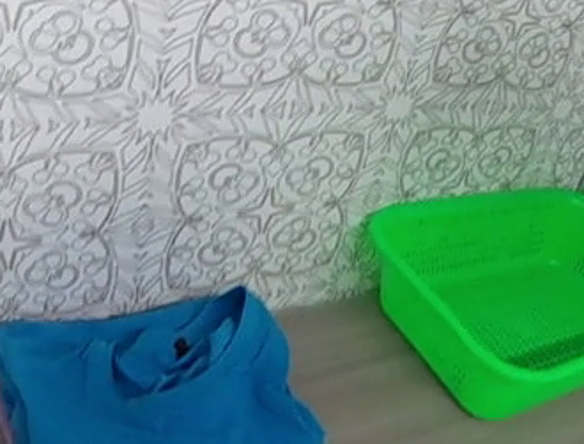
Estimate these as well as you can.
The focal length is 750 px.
Based on this photo, what's the distance between the bright blue garment located at (149, 397) and point (338, 103)? Report lengths in centimetres. Answer in JSON.
=> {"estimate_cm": 31.2}
Tell me the distance between the camera and point (84, 98). Report lengths in centimetres. Answer in JSON.
=> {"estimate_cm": 54.8}
Say the depth of the bright blue garment located at (149, 397). Report lengths in centimetres. Answer in JSON.
=> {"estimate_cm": 55.1}
camera to point (108, 244) distance pls
Report lengths in centimetres. Answer in JSON.
=> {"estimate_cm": 63.1}
For this photo, is point (338, 103) or point (558, 220) closer to the camera? Answer in JSON.
=> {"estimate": "point (338, 103)"}
Point (468, 273) is how far from the camera? Report lengths in centimetres. Answer in JSON.
=> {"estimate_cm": 88.2}
